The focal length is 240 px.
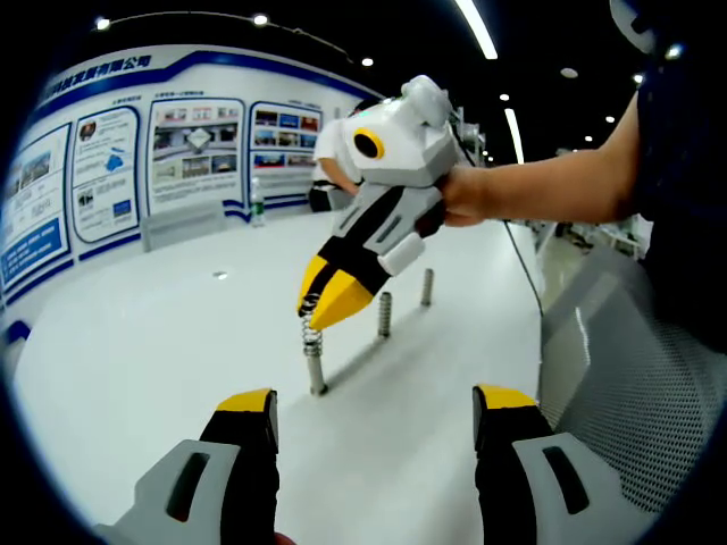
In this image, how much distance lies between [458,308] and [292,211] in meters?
2.567

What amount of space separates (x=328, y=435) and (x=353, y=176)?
5.013 feet

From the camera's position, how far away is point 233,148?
1.752 meters

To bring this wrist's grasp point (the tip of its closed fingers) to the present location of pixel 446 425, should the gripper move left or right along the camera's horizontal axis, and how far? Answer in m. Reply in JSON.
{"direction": "right", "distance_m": 0.062}

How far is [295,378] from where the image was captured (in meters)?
0.219

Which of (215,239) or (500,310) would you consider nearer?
(500,310)

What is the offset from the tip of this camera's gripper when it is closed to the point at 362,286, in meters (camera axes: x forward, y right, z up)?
(0.042, -0.009, 0.053)

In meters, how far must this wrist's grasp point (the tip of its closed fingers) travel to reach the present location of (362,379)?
0.117

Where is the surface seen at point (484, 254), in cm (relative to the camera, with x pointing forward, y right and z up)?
(65.5, 33.7, 7.1)

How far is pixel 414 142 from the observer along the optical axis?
0.136 meters

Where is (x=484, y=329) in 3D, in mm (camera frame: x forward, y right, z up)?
(305, 159, -71)

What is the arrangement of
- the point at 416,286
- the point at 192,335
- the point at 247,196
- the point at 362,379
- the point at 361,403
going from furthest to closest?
the point at 247,196
the point at 416,286
the point at 192,335
the point at 362,379
the point at 361,403

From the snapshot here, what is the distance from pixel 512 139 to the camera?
361.6 cm

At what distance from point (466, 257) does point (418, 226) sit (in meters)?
0.518

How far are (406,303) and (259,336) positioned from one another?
22.1cm

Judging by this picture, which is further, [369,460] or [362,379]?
[362,379]

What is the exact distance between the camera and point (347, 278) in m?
0.158

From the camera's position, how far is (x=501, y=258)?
24.93 inches

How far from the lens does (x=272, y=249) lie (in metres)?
0.645

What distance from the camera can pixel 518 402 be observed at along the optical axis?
8.0 centimetres

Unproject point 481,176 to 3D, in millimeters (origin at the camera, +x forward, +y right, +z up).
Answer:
(190, 101, 94)

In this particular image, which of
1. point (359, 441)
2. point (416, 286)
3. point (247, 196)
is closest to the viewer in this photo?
point (359, 441)

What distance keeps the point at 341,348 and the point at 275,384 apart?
0.089 meters

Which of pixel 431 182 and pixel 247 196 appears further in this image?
pixel 247 196

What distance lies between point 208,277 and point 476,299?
0.546 meters

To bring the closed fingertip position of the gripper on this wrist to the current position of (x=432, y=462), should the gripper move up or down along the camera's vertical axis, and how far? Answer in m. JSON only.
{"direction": "down", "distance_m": 0.079}

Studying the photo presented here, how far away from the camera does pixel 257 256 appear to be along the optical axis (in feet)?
1.937
